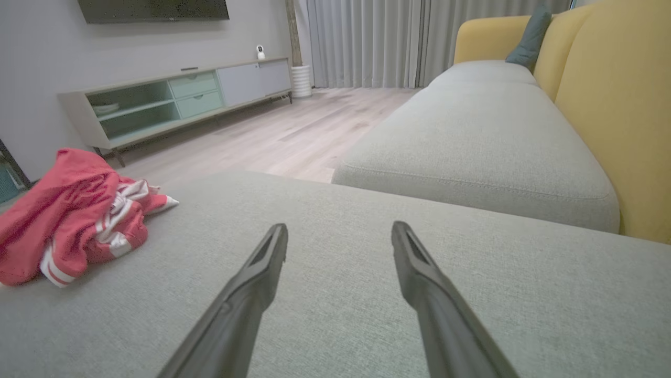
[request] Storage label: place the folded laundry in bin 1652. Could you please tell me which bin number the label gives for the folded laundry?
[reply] The label says the folded laundry goes in bin 1652.
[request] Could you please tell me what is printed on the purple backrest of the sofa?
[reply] The backrest is yellow, not purple.
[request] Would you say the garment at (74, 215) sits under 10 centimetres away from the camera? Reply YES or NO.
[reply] NO.
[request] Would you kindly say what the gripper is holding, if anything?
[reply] Nothing; its jaws are open.
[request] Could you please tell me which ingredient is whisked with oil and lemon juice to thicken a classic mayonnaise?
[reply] Egg yolk
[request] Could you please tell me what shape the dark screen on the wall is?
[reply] Rectangular, partly cut off
